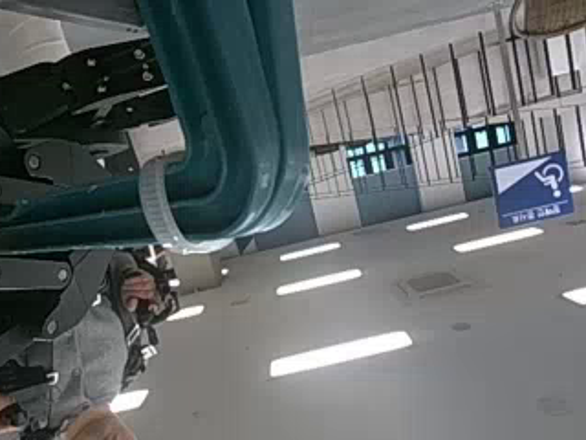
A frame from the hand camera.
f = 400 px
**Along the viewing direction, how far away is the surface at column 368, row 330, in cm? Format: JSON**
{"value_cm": 387}

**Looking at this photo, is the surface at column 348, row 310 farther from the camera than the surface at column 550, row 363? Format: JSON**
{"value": true}

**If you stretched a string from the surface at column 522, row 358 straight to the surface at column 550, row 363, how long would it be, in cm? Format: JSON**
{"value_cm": 18}

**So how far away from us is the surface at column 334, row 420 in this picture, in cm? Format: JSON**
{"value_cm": 274}

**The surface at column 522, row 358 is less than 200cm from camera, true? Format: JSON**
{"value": false}

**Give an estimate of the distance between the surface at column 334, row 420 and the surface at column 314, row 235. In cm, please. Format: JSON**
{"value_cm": 565}

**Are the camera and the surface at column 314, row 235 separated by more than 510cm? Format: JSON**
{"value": true}

